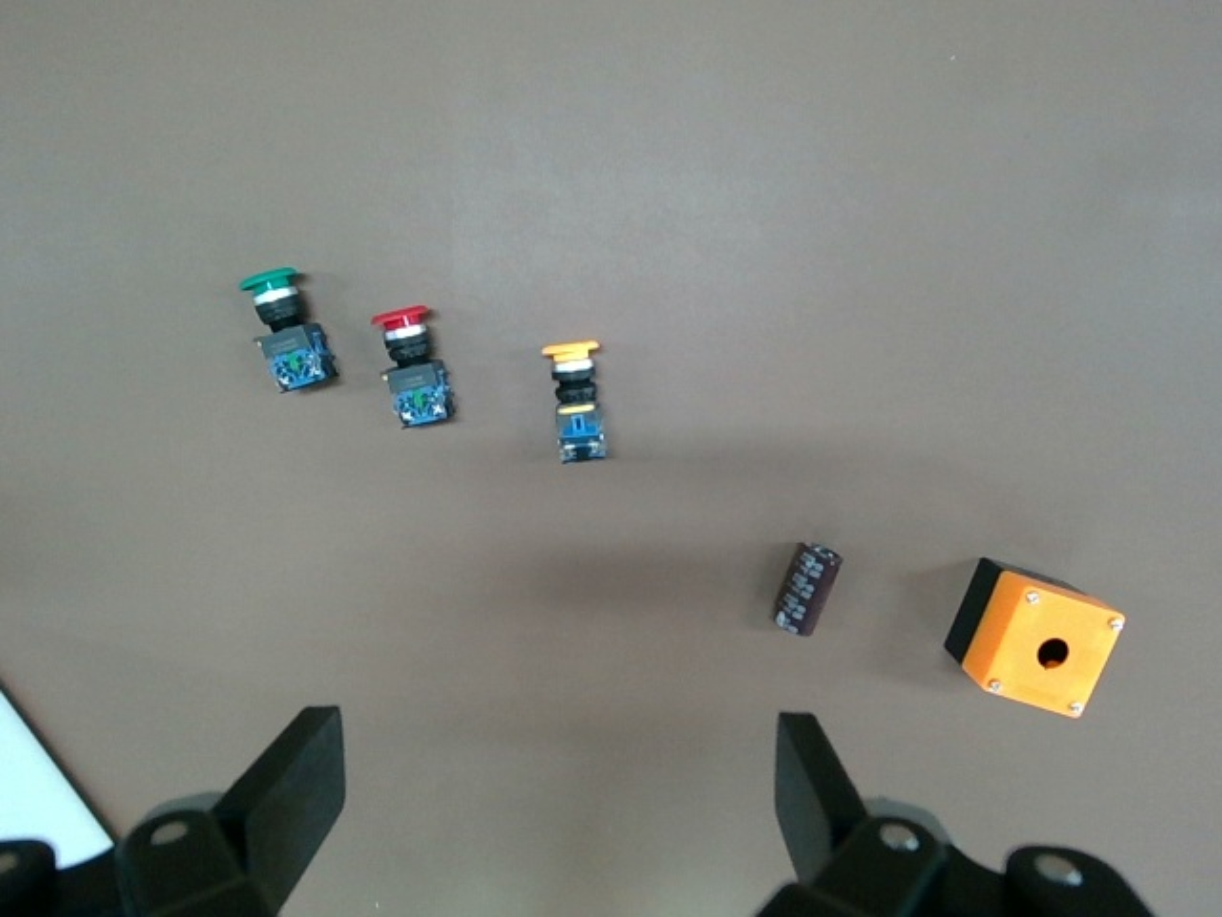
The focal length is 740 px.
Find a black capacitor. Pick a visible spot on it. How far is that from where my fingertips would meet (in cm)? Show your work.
Where the fingertips would meet: pixel (567, 730), depth ≈ 16.4 cm
Black capacitor: pixel (812, 572), depth ≈ 51.7 cm
Forward = object depth − fingertip depth = 51.7 − 16.4 = 35.3 cm
Right of the fingertips ≈ 14.8 cm
Down from the fingertips ≈ 1.8 cm
Distance = √(forward² + right² + down²) = √(35.3² + 14.8² + 1.8²) = 38.3 cm
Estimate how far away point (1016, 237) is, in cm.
49.6
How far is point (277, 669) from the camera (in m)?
0.565
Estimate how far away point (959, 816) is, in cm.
58.1
